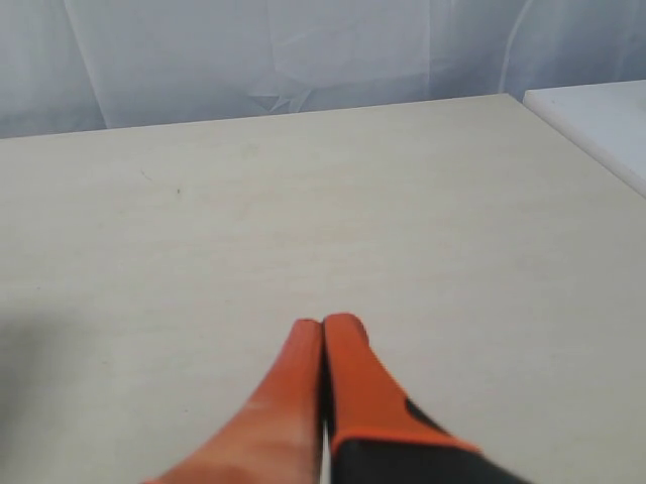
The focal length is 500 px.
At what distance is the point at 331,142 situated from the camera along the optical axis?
57.8 centimetres

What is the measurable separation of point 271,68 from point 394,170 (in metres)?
0.25

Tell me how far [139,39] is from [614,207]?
55.3cm

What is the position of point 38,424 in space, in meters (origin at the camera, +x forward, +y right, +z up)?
(0.293, -0.165, -0.118)

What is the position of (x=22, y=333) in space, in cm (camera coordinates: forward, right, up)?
(35.2, -21.0, -7.9)

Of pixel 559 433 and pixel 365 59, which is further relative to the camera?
pixel 365 59

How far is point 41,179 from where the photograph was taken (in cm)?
53.2

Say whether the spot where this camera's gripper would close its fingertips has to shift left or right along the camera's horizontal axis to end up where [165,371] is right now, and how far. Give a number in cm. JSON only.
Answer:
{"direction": "left", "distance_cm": 10.2}

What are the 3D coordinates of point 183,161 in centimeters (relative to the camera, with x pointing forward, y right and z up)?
(55.4, -15.4, 6.6)

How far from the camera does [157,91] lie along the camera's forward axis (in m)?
0.65

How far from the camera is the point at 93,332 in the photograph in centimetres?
35.0

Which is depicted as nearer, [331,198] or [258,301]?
[258,301]

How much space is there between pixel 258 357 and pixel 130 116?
0.46 metres

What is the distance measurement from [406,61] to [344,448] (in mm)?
667

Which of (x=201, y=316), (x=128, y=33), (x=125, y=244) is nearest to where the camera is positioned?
(x=201, y=316)

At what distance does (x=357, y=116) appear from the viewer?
2.084 feet

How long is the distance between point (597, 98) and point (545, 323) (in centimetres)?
40.9

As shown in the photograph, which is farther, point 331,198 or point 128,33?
point 128,33

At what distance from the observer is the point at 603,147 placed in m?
0.52

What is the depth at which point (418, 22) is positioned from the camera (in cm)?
65.0

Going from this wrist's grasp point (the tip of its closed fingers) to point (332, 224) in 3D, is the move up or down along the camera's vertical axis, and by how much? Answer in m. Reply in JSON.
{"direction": "up", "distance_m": 0.031}

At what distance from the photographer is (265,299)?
37.0 centimetres

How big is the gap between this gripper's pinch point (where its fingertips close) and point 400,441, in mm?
53

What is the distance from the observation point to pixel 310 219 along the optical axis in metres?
0.45

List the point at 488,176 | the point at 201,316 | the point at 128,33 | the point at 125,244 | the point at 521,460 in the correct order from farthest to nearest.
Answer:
the point at 128,33, the point at 488,176, the point at 125,244, the point at 201,316, the point at 521,460

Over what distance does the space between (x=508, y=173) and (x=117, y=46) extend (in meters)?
0.48

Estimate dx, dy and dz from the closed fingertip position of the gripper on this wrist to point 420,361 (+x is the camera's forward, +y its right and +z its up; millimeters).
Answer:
(199, 62, -56)
